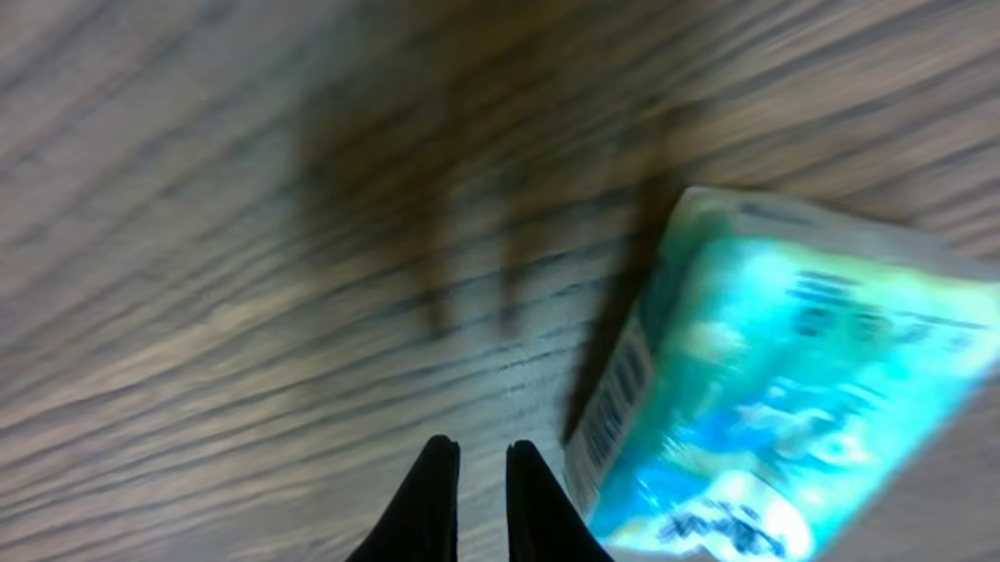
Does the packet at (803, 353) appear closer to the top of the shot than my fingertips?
yes

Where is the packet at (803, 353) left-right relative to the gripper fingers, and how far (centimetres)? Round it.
right: 5 centimetres

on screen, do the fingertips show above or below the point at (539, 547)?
above

